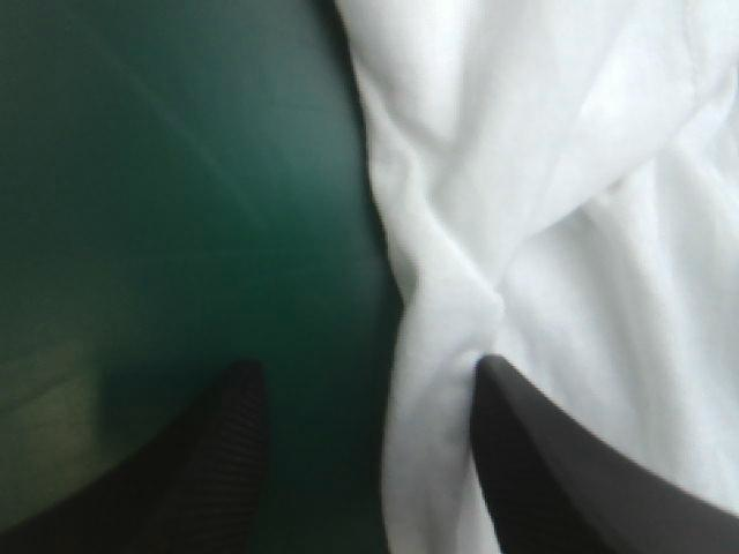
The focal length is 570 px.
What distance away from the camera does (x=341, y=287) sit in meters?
0.136

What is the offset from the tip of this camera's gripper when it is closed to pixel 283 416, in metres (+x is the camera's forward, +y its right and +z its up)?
(0.016, -0.021, -0.008)

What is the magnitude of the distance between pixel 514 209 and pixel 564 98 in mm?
26

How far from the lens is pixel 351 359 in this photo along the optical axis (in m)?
0.137

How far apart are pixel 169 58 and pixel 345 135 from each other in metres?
0.043

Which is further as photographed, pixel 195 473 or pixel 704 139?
pixel 704 139

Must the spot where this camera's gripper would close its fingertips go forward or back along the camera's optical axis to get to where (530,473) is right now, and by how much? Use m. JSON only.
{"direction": "back", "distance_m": 0.036}

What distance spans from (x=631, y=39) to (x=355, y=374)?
10.2 centimetres

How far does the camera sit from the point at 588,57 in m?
0.125

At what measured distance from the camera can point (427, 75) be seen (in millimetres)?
118

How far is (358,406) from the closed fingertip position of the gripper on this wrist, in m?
0.020

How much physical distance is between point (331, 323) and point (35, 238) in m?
0.068

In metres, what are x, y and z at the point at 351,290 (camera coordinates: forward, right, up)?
(0.137, -0.003, -0.010)

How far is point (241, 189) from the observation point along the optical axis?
13.2 cm

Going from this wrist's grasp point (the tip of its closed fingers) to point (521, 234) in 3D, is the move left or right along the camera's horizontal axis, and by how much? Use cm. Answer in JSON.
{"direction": "right", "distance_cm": 3.3}

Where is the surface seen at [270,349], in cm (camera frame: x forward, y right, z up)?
(13.5, -2.2, -2.4)

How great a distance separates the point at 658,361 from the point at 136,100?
0.454ft

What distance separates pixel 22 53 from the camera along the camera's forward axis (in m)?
0.125

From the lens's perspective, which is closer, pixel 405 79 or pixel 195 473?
pixel 195 473

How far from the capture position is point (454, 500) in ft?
0.399

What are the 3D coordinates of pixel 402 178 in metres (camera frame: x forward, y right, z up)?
(0.123, 0.008, 0.015)

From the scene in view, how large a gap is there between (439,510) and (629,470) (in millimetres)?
57

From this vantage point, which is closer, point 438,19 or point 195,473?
point 195,473

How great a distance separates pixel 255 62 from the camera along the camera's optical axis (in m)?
0.132

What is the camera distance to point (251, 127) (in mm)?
132
